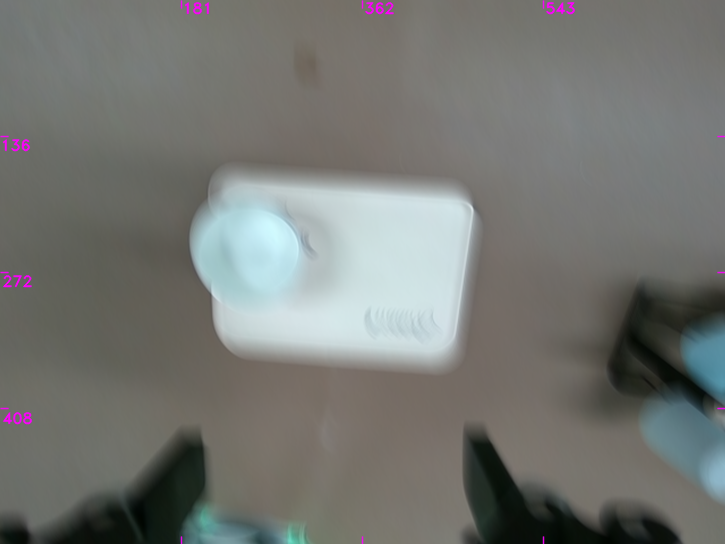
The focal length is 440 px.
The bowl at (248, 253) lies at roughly 0.516 meters from the camera.
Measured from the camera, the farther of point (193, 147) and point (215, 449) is point (215, 449).
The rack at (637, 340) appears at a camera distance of 0.526 meters.
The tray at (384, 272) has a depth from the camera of 0.534 meters.
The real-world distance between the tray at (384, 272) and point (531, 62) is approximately 0.278 meters.
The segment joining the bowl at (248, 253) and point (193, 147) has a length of 0.135 meters.
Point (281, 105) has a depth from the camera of 0.482 meters.
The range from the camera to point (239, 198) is 0.511 meters.
